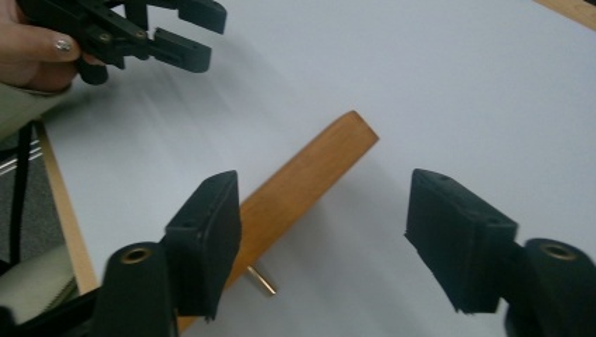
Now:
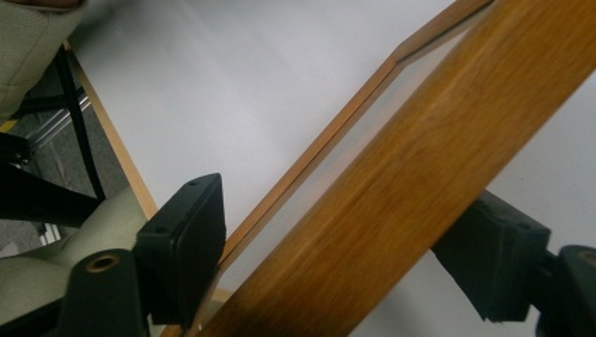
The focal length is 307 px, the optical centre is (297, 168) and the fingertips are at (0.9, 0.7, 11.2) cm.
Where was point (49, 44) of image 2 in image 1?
[27, 116]
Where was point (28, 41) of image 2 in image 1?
[12, 113]
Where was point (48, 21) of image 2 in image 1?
[35, 101]
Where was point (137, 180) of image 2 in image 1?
[75, 237]
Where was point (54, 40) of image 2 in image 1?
[32, 113]
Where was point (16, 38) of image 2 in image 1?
[4, 110]
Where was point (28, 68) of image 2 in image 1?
[1, 131]
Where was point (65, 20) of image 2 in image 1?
[47, 101]
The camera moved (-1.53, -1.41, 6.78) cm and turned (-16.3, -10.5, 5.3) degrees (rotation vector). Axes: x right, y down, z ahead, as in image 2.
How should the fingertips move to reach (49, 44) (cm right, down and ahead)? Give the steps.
Match in image 1: (27, 116)
Lens distortion: small
Corrected for the turn = (27, 116) rotated by (16.3, 10.5, -5.3) degrees = (91, 55)
Disparity in x = 91 - 49 = 42 px
Pixels from centre = 91 - 297 = -206 px
Depth = (focal length · move right - pixels from centre · move ahead) / disparity = (307 · (-1.53) - (-206) · 6.78) / 42 = (-469.71 - (-1396.68)) / 42 = 926.97 / 42 = 22.1 cm
Right of the camera ≈ -18.0 cm
Down from the camera ≈ -9.0 cm
From the fingertips = (right, down, depth) - fingertips = (-18.0, -9.0, 22.1) - (0.9, 0.7, 11.2) = (-18.9, -9.7, 10.9) cm
Would closing now pinch that exact spot? no
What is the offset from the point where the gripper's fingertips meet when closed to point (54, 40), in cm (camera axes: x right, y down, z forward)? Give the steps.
Match in image 1: (32, 113)
Lens distortion: small
Corrected for the turn = (32, 113) rotated by (16.3, 10.5, -5.3) degrees = (95, 52)
Disparity in x = 95 - 54 = 41 px
Pixels from centre = 95 - 297 = -202 px
Depth = (focal length · move right - pixels from centre · move ahead) / disparity = (307 · (-1.53) - (-202) · 6.78) / 41 = (-469.71 - (-1369.56)) / 41 = 899.85 / 41 = 21.9 cm
Right of the camera ≈ -17.5 cm
Down from the camera ≈ -9.3 cm
From the fingertips = (right, down, depth) - fingertips = (-17.5, -9.3, 21.9) - (0.9, 0.7, 11.2) = (-18.4, -10.0, 10.7) cm
Would closing now pinch that exact spot? no
